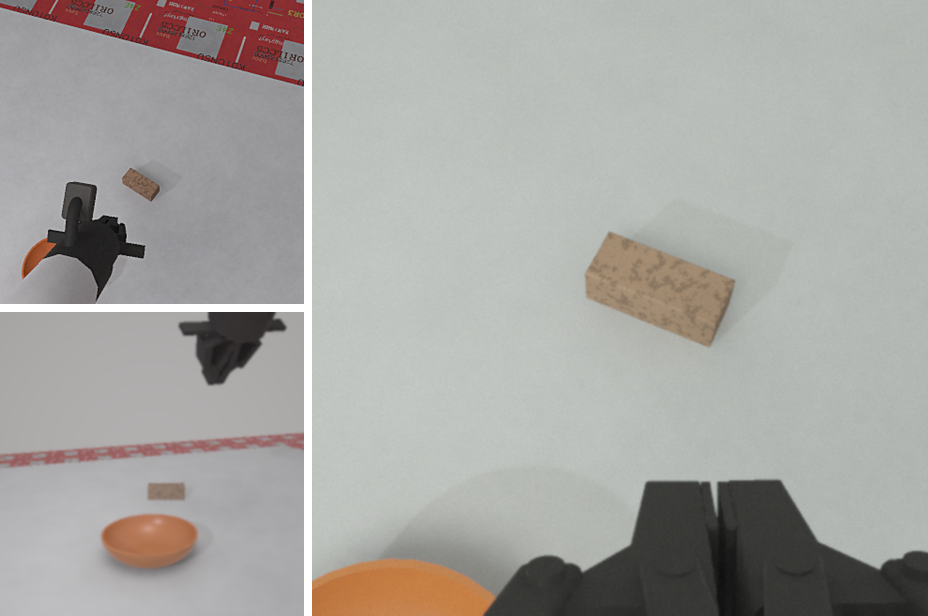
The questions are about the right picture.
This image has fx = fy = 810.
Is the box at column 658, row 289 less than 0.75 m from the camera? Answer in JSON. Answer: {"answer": true}
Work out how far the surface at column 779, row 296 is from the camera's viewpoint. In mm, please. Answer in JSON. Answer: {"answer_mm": 388}
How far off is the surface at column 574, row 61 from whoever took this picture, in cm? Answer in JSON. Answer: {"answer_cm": 46.3}
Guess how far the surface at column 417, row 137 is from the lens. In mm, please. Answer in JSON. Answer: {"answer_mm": 434}
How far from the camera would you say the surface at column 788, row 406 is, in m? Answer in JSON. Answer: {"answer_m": 0.360}
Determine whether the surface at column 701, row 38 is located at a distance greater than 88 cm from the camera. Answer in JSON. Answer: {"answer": false}
